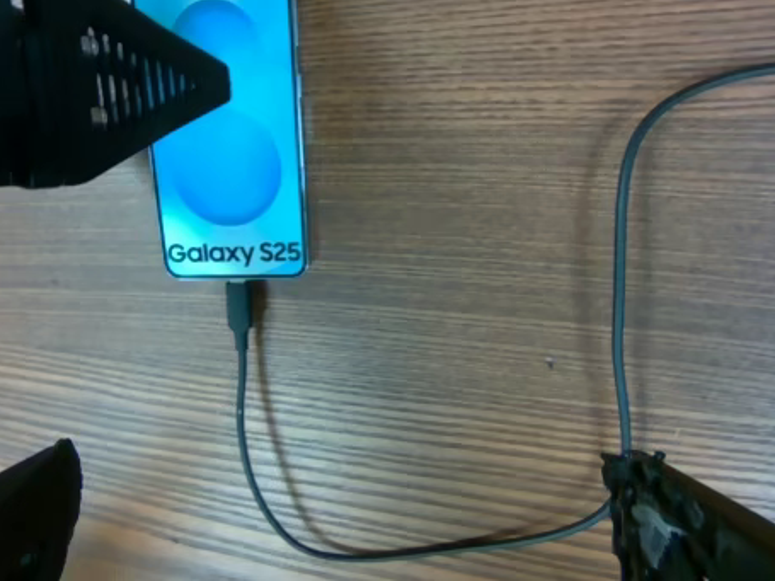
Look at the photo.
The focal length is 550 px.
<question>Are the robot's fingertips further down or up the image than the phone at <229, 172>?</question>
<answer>down</answer>
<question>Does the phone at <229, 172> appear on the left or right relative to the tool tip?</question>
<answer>left</answer>
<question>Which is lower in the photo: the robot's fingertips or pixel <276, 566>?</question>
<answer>pixel <276, 566></answer>
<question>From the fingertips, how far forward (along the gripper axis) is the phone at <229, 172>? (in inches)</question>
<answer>6.8</answer>
